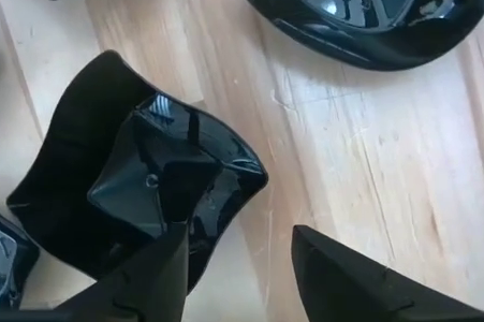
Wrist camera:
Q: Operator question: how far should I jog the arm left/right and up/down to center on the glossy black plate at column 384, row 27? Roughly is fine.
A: Just 60 millimetres to the right and 64 millimetres up.
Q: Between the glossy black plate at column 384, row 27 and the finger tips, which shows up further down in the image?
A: The finger tips are further down in the image.
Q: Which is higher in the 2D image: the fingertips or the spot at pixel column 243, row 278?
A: In the 2D image, the fingertips appear higher than the spot at pixel column 243, row 278.
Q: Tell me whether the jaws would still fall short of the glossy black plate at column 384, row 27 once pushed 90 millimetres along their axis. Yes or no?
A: No
